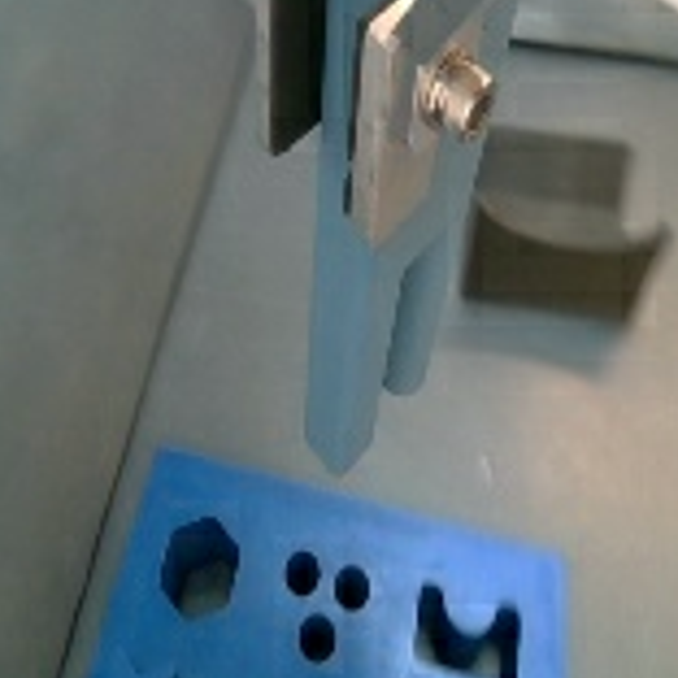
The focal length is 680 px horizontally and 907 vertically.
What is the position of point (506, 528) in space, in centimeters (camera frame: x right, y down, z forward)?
(10.1, 8.6, 42.7)

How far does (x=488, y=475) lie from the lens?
0.441 metres

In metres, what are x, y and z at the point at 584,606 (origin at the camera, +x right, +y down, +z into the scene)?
(0.141, 0.115, 0.407)

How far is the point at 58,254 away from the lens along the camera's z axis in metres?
0.427

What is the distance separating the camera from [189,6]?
563mm

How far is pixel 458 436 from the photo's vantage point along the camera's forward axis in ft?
1.487

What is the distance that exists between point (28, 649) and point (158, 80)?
0.322 meters

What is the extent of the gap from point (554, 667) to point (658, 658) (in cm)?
9.1

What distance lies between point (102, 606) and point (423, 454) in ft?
0.690

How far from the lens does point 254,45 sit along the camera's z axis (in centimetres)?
62.2

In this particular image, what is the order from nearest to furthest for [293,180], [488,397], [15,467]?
[15,467]
[488,397]
[293,180]

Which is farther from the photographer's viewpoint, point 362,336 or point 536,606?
point 536,606

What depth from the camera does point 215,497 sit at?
37.8cm

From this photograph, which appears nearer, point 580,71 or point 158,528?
point 158,528

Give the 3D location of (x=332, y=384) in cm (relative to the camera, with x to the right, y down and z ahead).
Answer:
(-0.2, 1.0, 21.0)

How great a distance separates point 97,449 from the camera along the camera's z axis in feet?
1.387

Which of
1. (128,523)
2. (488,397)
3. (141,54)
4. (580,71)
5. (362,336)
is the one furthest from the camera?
(580,71)

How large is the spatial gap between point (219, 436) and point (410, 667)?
0.174 metres

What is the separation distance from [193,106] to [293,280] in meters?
0.144

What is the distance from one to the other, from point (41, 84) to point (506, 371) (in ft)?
1.140

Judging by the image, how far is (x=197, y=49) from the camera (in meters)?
0.563

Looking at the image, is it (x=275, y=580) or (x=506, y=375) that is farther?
(x=506, y=375)

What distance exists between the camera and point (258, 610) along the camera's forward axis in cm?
35.2
